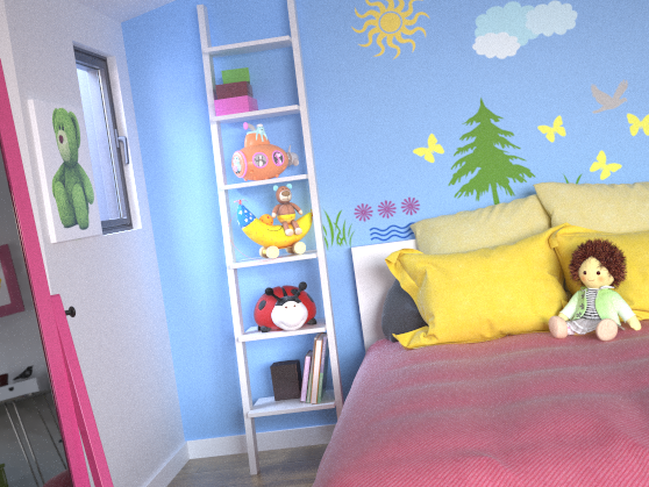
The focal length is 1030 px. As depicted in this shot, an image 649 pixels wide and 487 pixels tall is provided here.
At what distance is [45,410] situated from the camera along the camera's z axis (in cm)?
251

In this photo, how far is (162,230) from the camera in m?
4.32

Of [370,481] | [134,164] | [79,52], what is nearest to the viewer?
[370,481]

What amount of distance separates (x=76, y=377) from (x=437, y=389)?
0.96 metres

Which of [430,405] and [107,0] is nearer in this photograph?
[430,405]

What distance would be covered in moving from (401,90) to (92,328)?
5.22ft

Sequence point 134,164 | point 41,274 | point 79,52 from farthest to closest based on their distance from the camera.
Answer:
point 134,164 > point 79,52 > point 41,274

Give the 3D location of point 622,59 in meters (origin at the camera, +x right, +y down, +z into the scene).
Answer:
(1.18, -0.73, 4.08)

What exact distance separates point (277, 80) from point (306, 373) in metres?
1.20

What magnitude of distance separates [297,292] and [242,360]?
1.14ft

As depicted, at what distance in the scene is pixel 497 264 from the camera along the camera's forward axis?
11.6 feet

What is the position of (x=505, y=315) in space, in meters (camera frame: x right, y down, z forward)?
(0.62, 0.25, 3.48)

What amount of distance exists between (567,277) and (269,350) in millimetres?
1335

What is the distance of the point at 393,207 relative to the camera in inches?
166

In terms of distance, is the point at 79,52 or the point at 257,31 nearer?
the point at 79,52

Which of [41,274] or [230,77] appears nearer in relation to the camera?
[41,274]

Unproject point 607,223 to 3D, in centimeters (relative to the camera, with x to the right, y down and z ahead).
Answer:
(104, -7, 375)

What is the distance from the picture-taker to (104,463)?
2524mm

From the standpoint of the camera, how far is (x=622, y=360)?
2.91m

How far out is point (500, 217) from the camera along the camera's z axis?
389 centimetres

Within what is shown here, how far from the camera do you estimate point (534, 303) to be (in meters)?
3.49

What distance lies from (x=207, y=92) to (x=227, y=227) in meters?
0.54

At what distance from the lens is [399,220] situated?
13.8 feet
